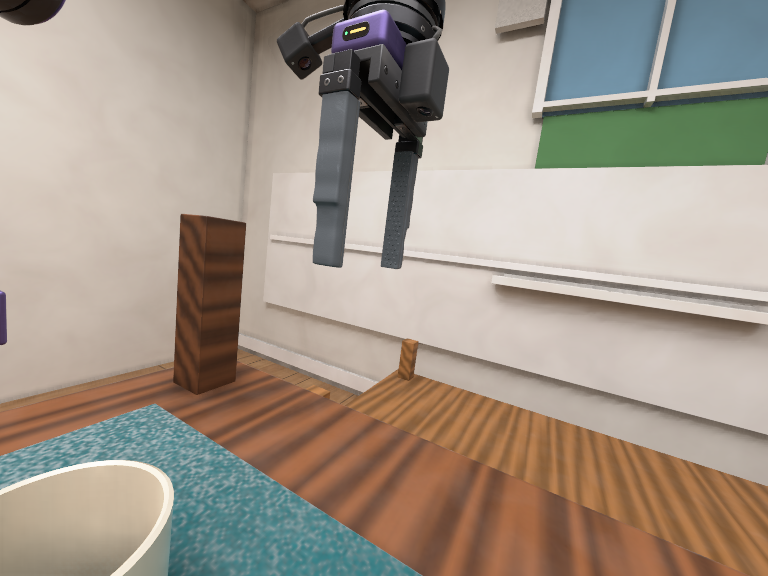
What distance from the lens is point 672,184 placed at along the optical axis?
3.984 feet

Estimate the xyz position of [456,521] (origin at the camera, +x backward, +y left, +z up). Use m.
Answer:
(-0.261, -0.064, -0.206)

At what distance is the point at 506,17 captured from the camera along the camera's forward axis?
1.451m

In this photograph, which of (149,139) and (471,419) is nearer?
(471,419)

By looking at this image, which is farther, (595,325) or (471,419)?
(595,325)

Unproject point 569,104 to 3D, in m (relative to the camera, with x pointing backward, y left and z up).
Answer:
(-1.357, -0.853, 0.844)

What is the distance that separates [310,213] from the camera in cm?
210.5

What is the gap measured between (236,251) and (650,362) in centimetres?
164.7

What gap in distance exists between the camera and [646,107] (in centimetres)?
127.1

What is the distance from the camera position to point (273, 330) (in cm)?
241.7

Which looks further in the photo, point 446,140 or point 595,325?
point 446,140

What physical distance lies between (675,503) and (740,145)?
4.463 ft

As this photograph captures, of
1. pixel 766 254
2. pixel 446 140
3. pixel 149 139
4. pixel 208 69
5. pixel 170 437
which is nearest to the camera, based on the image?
pixel 170 437

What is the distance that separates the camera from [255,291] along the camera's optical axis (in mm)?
2496

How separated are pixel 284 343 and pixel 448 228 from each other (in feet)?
5.145

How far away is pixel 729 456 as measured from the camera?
1.216 m

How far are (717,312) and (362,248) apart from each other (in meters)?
1.623

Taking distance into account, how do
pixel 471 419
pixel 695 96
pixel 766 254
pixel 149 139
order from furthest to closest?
pixel 149 139
pixel 695 96
pixel 766 254
pixel 471 419

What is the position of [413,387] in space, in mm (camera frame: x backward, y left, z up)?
(-1092, -109, -368)

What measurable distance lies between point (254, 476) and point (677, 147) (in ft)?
5.969

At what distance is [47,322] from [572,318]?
273.8 centimetres

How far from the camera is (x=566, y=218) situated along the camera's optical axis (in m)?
1.391

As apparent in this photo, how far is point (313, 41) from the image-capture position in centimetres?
22.5
